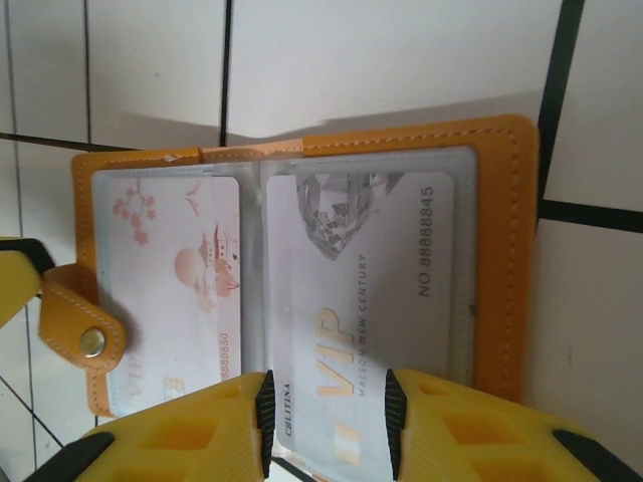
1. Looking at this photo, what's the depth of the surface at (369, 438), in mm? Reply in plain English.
The depth of the surface at (369, 438) is 105 millimeters.
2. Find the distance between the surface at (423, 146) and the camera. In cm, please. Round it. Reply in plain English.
The surface at (423, 146) lies at roughly 9 centimeters from the camera.
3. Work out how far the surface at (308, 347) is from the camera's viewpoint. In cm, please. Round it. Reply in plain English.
In this image, the depth of the surface at (308, 347) is roughly 11 centimeters.
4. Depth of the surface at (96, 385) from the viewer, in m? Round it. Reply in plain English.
The distance between the lens and the surface at (96, 385) is 0.15 meters.
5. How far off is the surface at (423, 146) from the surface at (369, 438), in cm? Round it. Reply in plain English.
The actual distance between the surface at (369, 438) and the surface at (423, 146) is close to 8 centimeters.
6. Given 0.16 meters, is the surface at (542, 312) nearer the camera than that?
yep
